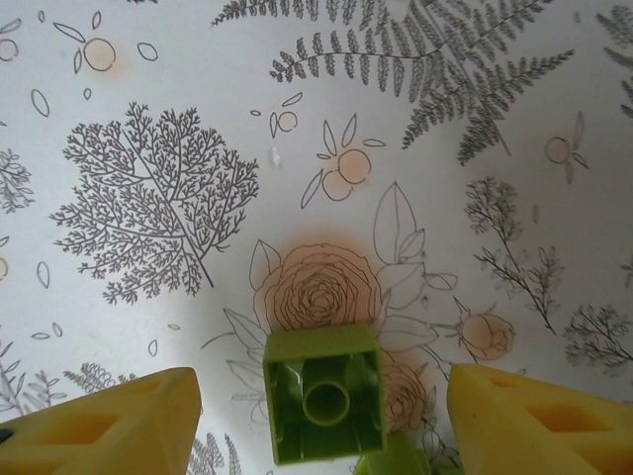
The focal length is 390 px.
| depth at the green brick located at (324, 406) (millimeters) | 111 |
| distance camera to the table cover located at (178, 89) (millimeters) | 114 |
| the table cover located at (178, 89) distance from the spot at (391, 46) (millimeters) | 65 |
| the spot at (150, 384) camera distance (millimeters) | 81 |
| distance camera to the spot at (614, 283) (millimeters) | 131 |
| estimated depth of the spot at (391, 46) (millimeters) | 117 |
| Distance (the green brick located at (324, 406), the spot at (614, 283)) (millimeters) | 107 |
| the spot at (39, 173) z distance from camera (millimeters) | 114 |
